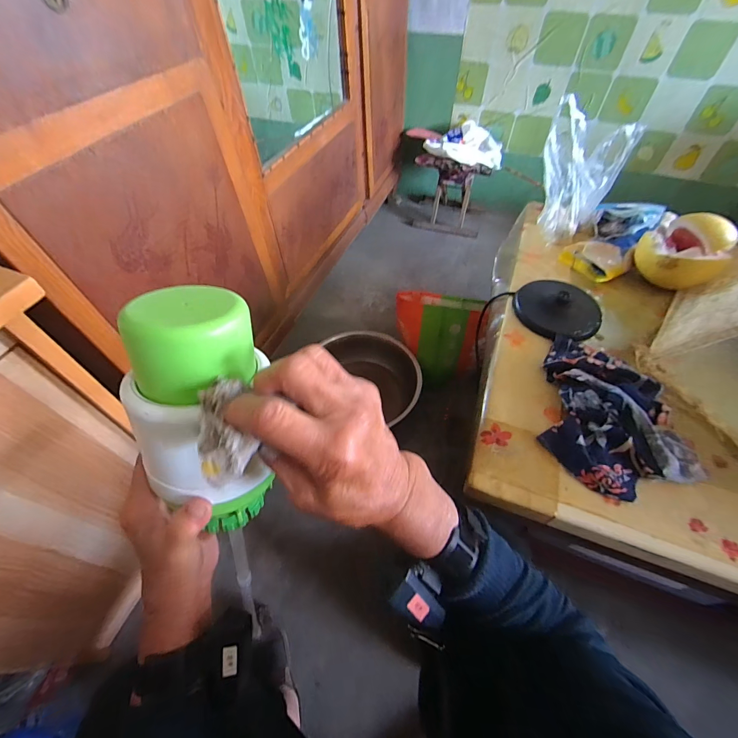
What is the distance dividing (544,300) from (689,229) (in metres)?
0.291

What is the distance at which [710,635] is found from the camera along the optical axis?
66.4 cm

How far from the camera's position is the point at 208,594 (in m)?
0.344

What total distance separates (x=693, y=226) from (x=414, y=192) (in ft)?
4.744

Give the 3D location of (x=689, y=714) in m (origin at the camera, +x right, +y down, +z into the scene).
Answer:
(0.652, 0.701, 0.711)

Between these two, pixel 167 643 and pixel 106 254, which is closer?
pixel 167 643

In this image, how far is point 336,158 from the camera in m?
1.133

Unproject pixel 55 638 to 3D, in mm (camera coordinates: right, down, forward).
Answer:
(-537, 462, 601)

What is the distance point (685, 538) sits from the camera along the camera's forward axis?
1.395ft

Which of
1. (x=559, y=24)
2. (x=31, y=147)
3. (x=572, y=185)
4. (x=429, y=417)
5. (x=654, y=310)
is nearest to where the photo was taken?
(x=31, y=147)

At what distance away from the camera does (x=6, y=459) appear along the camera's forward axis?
1.481ft

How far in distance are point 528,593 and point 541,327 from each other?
1.485ft

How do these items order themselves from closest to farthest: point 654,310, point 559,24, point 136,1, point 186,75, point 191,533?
point 191,533 → point 136,1 → point 186,75 → point 654,310 → point 559,24

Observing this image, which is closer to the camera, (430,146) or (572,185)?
(572,185)

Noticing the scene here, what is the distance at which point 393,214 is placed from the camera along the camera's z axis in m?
1.757

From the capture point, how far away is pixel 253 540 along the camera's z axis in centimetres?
87.0

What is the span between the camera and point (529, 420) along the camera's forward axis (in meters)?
0.528

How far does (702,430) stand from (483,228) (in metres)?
1.404

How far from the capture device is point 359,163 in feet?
4.248

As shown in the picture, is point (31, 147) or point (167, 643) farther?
point (31, 147)

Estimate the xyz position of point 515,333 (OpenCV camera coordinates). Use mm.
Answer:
(265, -64, 632)

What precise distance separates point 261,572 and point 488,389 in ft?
2.319

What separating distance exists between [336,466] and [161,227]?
61.1 centimetres
